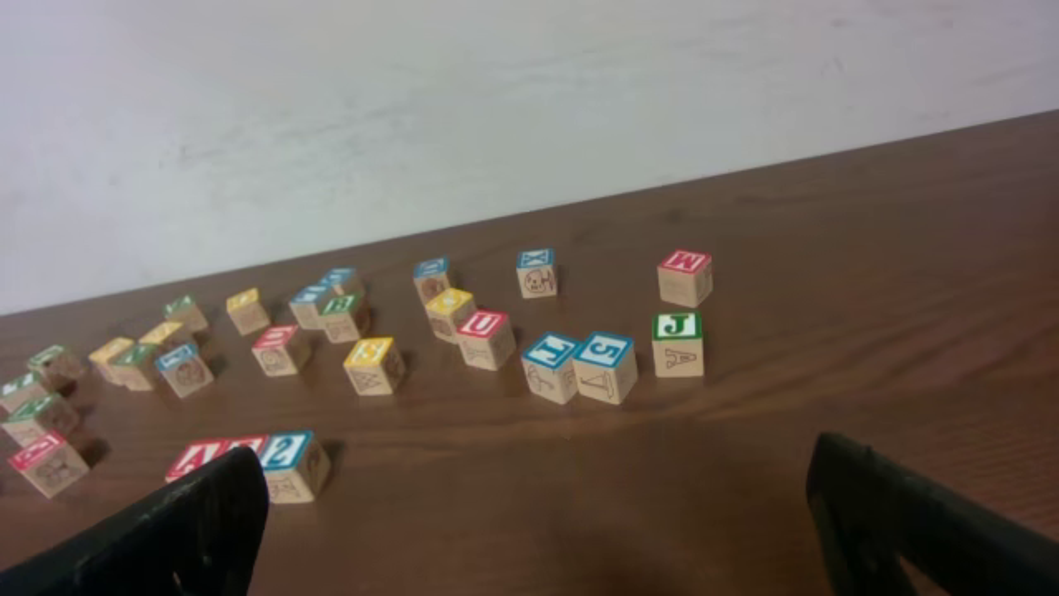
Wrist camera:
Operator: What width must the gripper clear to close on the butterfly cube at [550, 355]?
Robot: 3.3cm
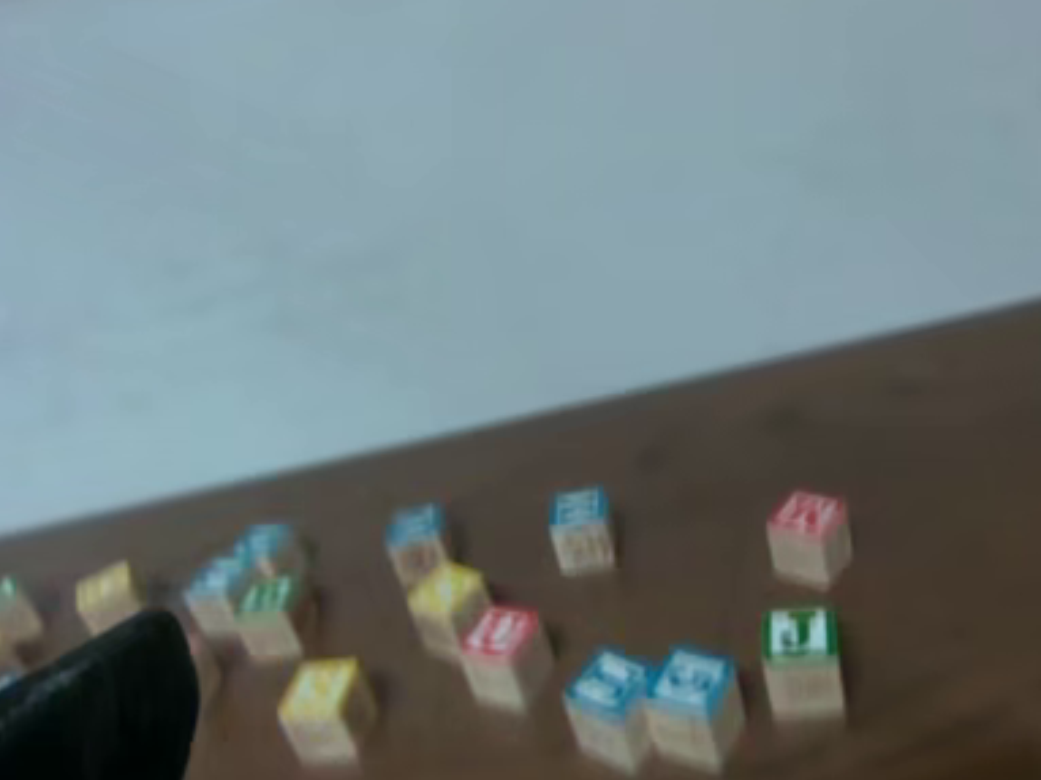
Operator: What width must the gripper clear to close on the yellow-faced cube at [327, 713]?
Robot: 4.1cm
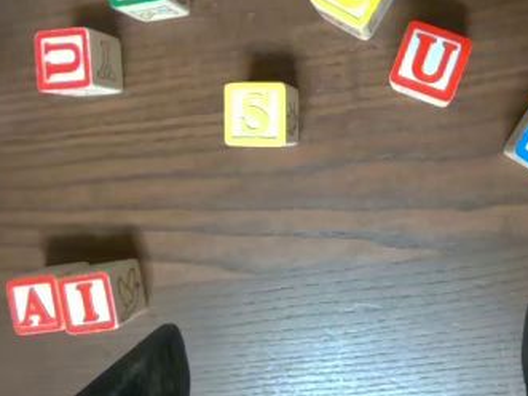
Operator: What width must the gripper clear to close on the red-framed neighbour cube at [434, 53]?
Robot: 2.9cm
